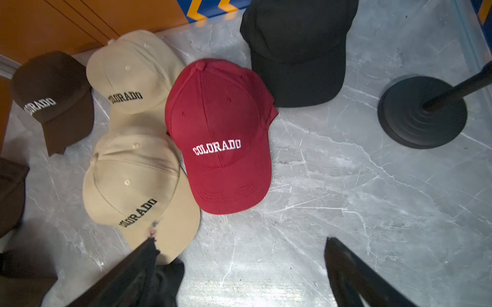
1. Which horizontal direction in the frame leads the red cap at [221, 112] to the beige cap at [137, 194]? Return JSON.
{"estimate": "left"}
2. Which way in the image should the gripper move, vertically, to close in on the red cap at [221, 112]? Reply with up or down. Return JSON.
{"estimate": "up"}
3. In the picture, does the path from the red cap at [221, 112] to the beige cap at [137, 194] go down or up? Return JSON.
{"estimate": "down"}
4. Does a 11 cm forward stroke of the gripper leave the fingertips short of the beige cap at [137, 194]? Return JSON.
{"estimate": true}
